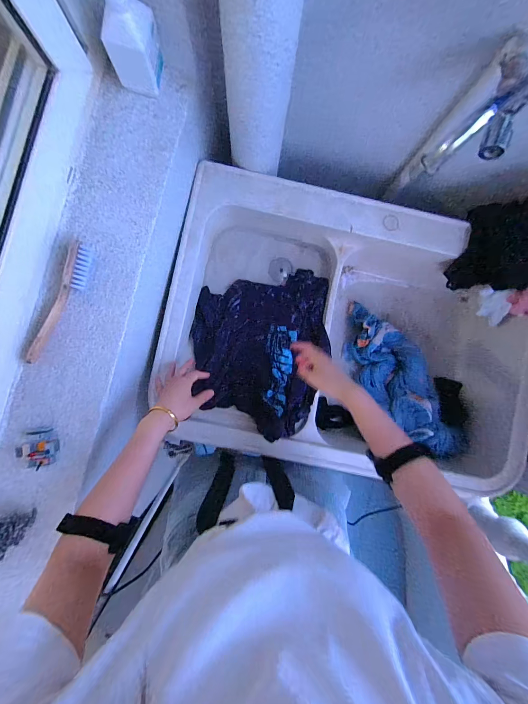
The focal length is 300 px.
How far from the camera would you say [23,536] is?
1.581 feet

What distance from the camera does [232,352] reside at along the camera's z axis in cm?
72.3

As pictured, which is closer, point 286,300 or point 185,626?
point 185,626

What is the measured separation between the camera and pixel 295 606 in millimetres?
248

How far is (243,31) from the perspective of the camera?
39.1 centimetres

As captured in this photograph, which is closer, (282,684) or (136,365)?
(282,684)

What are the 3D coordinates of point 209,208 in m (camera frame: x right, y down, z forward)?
(-0.119, -0.314, 0.665)

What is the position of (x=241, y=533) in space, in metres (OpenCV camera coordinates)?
(-0.027, 0.218, 0.365)

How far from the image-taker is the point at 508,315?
2.285ft

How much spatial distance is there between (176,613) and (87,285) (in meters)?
0.47

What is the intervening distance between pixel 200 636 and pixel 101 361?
41.6cm

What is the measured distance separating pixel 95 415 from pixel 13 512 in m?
0.18

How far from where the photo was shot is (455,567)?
35.6 centimetres

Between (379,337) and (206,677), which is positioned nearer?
(206,677)

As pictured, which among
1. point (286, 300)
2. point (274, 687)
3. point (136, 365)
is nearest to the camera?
point (274, 687)

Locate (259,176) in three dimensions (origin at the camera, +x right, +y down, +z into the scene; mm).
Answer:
(-9, -386, 669)

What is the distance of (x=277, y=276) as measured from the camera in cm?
76.7

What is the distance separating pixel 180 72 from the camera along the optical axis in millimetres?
512

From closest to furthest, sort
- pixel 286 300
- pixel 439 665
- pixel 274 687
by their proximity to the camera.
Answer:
pixel 274 687 → pixel 439 665 → pixel 286 300

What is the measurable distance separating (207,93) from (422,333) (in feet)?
2.57

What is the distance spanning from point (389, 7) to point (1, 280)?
2.285 ft

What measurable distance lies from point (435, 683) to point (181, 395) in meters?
0.45

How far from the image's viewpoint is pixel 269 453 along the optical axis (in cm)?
64.4
